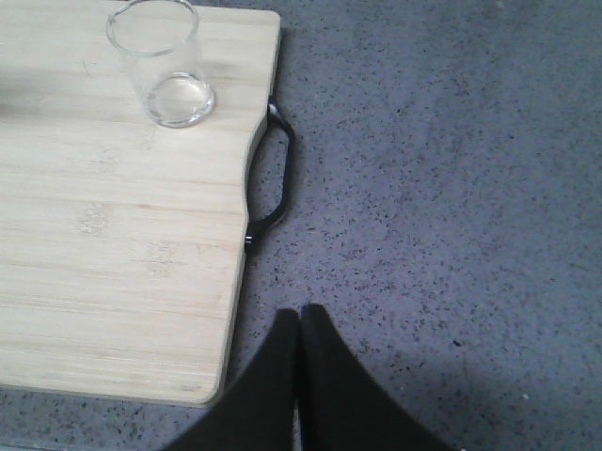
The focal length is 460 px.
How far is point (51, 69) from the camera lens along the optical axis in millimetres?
321

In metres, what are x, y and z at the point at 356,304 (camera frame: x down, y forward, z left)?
(0.050, 0.259, -0.029)

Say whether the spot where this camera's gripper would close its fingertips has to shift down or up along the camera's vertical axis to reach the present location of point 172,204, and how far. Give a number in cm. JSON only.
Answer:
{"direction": "up", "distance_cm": 3.8}

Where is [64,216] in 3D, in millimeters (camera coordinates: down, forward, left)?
(1, 263, 136)

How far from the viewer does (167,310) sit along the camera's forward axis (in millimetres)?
237

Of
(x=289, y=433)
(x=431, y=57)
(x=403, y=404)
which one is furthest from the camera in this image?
(x=431, y=57)

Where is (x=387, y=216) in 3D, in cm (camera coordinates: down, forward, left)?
(0.1, 28.8, -5.2)

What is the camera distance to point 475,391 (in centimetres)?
23.8

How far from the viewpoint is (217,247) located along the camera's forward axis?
0.837ft

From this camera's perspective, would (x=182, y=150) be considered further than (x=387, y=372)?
Yes

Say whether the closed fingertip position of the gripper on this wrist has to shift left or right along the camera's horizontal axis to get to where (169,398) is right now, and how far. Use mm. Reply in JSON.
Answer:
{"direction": "left", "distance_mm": 64}

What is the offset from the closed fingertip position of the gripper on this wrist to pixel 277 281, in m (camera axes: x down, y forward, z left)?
(0.006, 0.148, 0.016)

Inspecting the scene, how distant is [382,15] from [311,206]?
0.639 ft

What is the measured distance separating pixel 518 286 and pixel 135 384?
0.212 meters

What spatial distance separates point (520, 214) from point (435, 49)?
6.04 inches

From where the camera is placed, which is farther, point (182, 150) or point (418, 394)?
point (182, 150)

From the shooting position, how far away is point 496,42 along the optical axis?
1.212ft

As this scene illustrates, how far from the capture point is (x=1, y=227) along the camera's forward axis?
260mm

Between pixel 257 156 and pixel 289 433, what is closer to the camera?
pixel 289 433

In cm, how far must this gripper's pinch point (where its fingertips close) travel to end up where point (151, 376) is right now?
13.5

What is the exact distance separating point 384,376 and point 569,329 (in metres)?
0.107

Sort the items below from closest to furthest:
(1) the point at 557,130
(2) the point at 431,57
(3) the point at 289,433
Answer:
(3) the point at 289,433
(1) the point at 557,130
(2) the point at 431,57

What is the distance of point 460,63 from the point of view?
35.7 centimetres

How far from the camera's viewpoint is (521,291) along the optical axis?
0.868 ft

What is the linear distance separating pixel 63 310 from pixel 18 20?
9.44 inches

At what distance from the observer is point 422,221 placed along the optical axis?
28.6cm

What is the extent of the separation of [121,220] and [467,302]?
201mm
